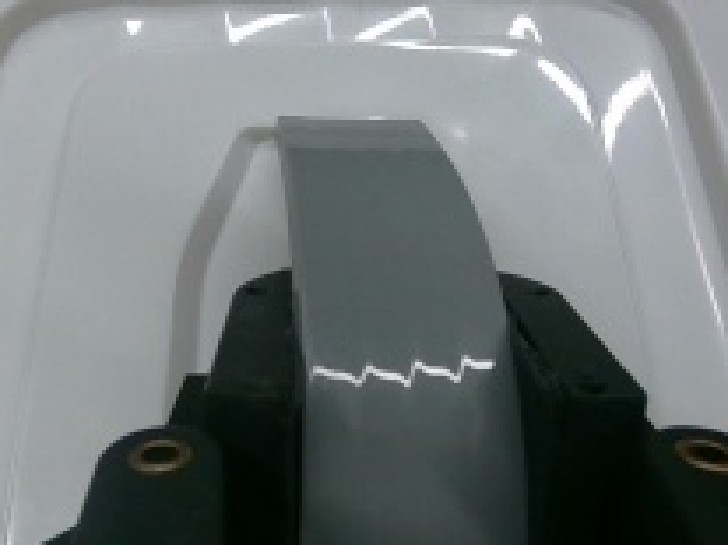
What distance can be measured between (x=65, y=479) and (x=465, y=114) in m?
0.09

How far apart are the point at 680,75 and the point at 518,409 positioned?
92mm

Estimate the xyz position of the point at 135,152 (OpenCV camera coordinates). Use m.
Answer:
(-0.042, -0.022, 0.140)

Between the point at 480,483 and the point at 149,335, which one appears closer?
the point at 480,483

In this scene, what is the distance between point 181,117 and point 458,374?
90mm

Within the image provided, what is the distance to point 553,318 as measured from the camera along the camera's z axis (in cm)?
8.5

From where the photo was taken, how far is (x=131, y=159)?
13.9 cm

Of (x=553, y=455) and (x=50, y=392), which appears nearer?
(x=553, y=455)

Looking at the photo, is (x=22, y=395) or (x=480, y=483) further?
(x=22, y=395)

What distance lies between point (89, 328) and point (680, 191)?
0.325ft

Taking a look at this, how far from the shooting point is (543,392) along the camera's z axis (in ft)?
0.24

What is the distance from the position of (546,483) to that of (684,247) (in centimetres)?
6.4

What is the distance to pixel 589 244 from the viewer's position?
4.92 inches

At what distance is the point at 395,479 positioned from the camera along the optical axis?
72 millimetres

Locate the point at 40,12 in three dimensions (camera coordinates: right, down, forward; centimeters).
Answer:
(-6.8, -5.5, 15.8)

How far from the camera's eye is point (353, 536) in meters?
0.07

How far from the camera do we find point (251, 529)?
0.244 ft

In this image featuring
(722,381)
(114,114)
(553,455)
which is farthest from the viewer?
(114,114)

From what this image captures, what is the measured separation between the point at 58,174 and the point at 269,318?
7.2cm

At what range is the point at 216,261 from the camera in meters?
0.13

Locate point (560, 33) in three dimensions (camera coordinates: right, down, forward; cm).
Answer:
(3.9, -4.7, 15.3)

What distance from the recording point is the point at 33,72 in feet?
0.51

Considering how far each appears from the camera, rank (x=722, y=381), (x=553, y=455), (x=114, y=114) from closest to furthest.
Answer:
(x=553, y=455) < (x=722, y=381) < (x=114, y=114)
